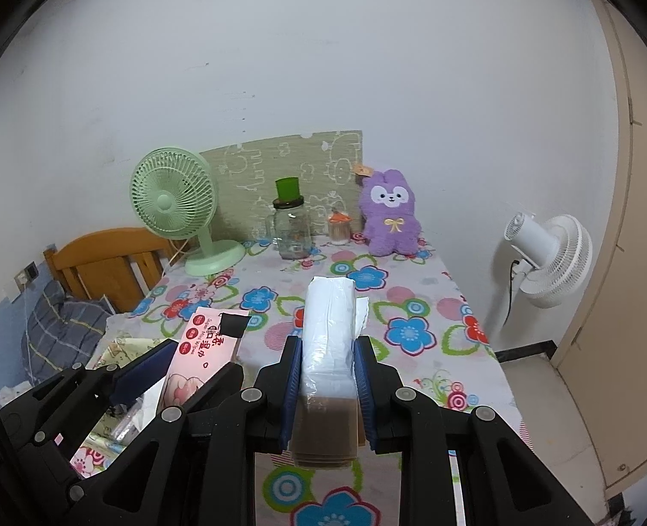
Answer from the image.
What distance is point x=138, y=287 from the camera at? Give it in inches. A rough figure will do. 34 inches
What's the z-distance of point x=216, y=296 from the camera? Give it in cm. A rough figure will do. 52 centimetres
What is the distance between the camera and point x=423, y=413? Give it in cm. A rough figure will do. 6 centimetres
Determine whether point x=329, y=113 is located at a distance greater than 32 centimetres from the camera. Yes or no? Yes
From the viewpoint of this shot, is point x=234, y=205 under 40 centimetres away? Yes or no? No
